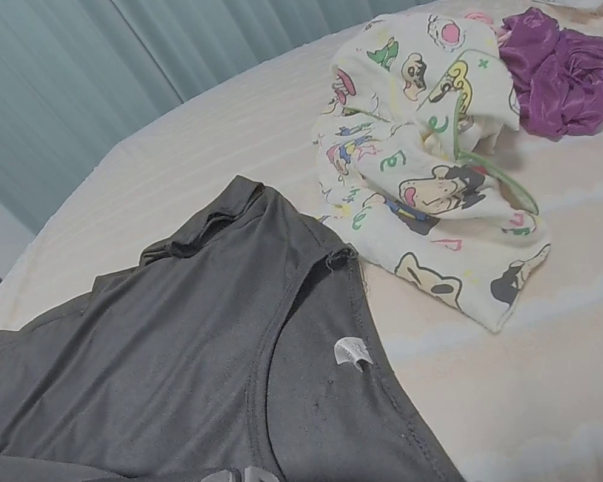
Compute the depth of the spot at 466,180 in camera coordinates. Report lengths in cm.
20.0
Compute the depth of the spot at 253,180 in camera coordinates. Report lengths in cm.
39.5
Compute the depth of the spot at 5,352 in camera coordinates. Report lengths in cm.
33.0
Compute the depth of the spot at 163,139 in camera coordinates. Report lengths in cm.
86.2
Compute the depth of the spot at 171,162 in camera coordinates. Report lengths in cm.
62.5
